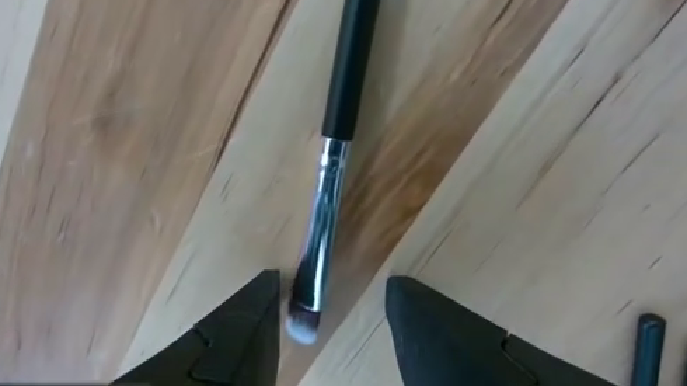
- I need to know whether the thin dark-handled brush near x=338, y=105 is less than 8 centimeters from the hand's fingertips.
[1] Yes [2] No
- [1]
